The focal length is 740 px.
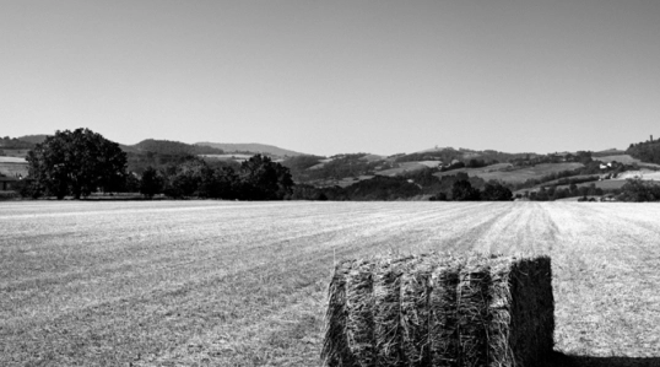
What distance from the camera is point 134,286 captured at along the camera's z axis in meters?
15.3

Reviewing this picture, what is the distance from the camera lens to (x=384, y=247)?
25646 millimetres

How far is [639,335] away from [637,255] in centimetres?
1336

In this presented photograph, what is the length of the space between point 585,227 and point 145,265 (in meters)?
25.8

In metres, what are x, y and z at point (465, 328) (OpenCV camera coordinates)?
(1.31, 1.40, 7.17)

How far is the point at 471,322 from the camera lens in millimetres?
7178

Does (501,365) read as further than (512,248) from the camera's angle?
No

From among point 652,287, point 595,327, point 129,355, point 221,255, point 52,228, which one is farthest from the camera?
point 52,228

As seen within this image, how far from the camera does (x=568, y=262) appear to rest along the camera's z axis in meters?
21.2

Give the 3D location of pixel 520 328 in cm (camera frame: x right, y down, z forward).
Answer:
(189, 144, 739)

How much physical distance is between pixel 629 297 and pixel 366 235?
1852cm

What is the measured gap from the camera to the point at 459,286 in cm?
726

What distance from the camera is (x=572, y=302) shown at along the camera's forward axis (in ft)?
44.7

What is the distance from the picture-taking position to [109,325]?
430 inches

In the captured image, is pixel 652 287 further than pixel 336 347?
Yes

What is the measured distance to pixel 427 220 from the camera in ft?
148

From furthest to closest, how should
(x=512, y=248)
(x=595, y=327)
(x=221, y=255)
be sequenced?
(x=512, y=248)
(x=221, y=255)
(x=595, y=327)

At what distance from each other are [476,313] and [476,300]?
5.1 inches

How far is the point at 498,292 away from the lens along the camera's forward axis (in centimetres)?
719

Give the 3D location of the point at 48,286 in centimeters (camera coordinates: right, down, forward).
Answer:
(-589, 216, 1509)

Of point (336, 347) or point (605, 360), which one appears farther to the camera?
point (605, 360)

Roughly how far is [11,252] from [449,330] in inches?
717

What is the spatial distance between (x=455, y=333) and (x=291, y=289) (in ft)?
26.2
